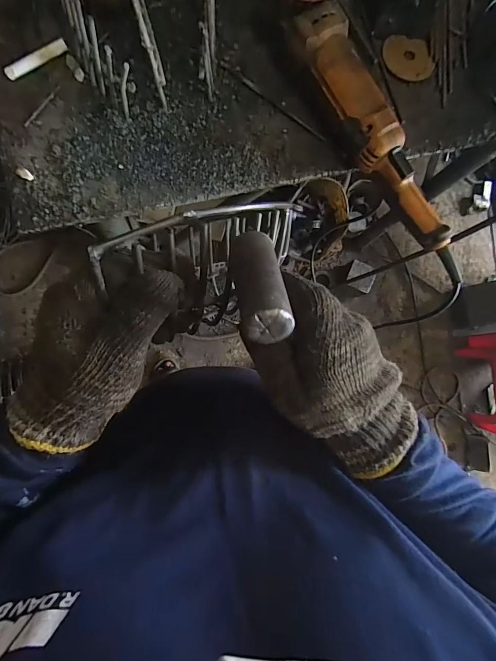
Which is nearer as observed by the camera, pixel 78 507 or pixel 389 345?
pixel 78 507

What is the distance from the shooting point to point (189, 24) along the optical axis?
0.456 metres

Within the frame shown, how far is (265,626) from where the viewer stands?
169 millimetres

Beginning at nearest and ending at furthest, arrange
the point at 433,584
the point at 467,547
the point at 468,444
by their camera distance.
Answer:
the point at 433,584
the point at 467,547
the point at 468,444

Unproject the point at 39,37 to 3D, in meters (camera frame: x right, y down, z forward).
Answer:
(-0.251, -0.353, 0.426)

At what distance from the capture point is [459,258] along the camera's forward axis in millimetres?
1437

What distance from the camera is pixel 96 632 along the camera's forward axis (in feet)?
0.512

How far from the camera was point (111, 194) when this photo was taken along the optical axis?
424mm

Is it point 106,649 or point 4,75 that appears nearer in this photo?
point 106,649

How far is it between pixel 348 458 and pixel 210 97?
1.473ft

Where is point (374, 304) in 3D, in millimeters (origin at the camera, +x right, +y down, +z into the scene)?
(498, -103, 1395)

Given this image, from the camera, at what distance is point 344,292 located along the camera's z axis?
1.263 metres

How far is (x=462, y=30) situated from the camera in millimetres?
492

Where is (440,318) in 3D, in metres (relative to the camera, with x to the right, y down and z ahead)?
(0.752, -0.047, 1.384)

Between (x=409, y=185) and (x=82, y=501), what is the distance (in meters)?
0.467

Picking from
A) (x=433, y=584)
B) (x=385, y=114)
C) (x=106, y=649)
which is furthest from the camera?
(x=385, y=114)

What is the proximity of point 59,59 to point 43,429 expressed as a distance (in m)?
0.450

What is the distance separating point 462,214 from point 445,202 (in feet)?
0.284

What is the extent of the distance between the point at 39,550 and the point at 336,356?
207 millimetres

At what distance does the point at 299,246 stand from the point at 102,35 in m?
0.845

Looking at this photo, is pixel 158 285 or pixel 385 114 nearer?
pixel 158 285

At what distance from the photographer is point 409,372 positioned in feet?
4.622

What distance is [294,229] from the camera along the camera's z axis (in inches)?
46.90
